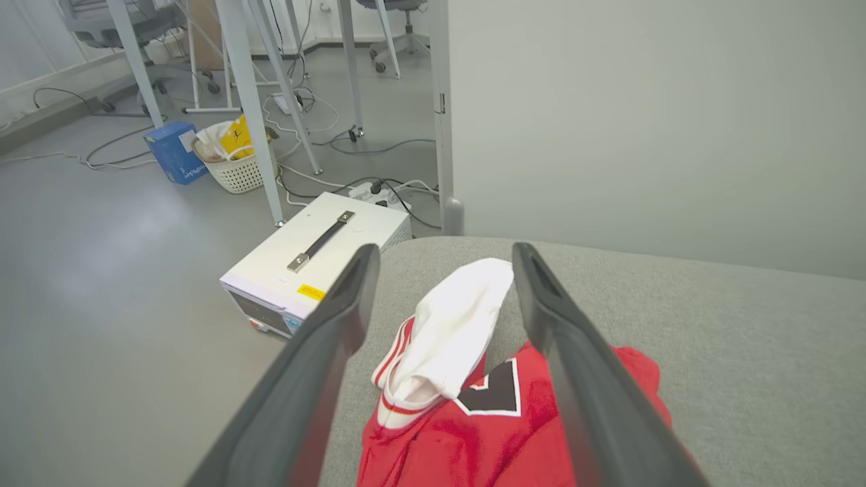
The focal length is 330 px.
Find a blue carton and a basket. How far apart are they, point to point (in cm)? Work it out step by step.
Blue carton: pixel (170, 141), depth ≈ 118.4 cm
Basket: pixel (235, 173), depth ≈ 115.4 cm
Offset across the image ≈ 29.8 cm
Depth offset = 118.4 - 115.4 = 3.0 cm
Straight-line distance = sqrt(offset across the image^2 + depth offset^2) = sqrt(29.8^2 + 3.0^2) = 30.0 cm
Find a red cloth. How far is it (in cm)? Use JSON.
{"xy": [485, 440], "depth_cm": 17.6}
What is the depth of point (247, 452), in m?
0.05
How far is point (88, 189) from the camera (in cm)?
135.1
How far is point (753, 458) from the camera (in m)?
0.21
